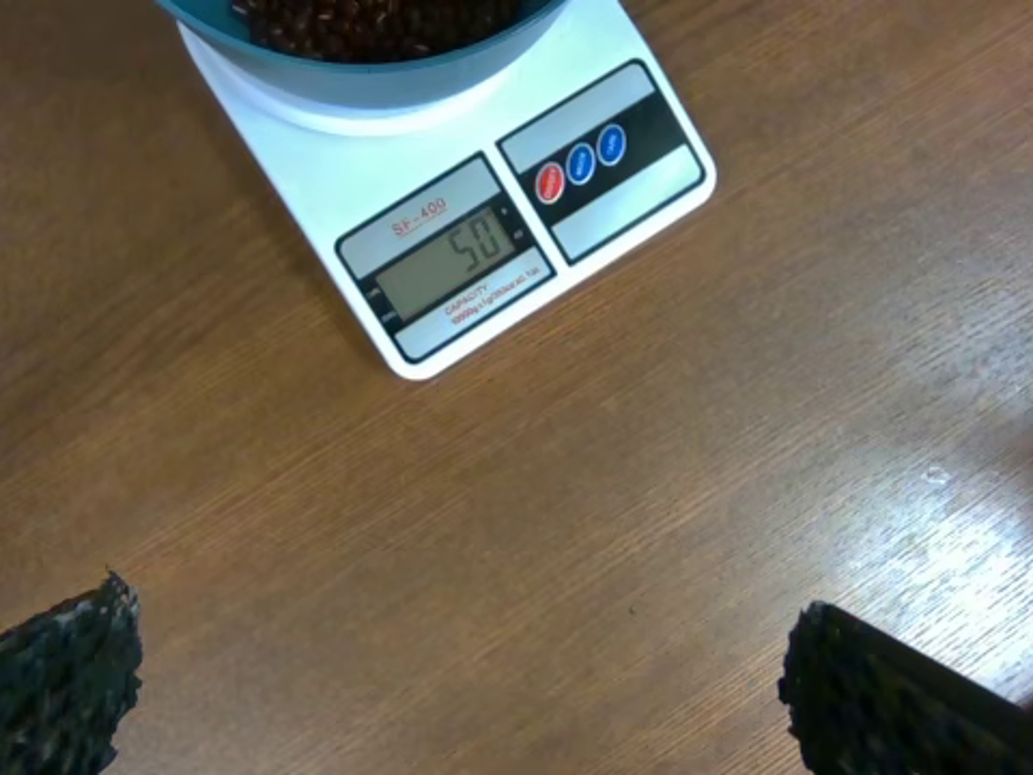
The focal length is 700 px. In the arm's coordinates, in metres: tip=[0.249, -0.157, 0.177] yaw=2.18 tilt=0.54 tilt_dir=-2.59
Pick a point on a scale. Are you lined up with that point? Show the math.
Scale: pixel (470, 201)
Spot straight below the gripper: (455, 511)
Offset right in the picture: about 0.004 m
Offset up in the picture: about 0.120 m
Picture right, in the arm's axes = (cos(yaw), sin(yaw)) = (cos(2.18), sin(2.18)) = (-0.572, 0.820)
Picture up, in the arm's axes = (-sin(yaw), cos(yaw)) = (-0.820, -0.572)
Move = offset right * picture right + offset up * picture up = 0.004 * (-0.572, 0.820) + 0.120 * (-0.820, -0.572) = (-0.101, -0.065) m
Goal = tip + move = (0.249, -0.157) + (-0.101, -0.065) = (0.148, -0.222) m
Length of the move = sqrt((-0.101)^2 + (-0.065)^2) = 0.120 m
Lined up (within 0.02 m)? 0.120 >= 0.02, so no
